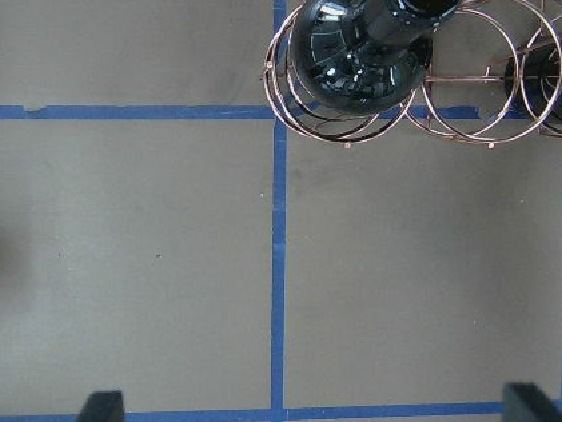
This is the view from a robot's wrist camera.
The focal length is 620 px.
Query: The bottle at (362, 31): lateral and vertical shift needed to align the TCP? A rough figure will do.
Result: right by 3 centimeters; up by 11 centimeters
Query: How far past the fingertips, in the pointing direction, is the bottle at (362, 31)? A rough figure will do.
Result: 12 centimeters
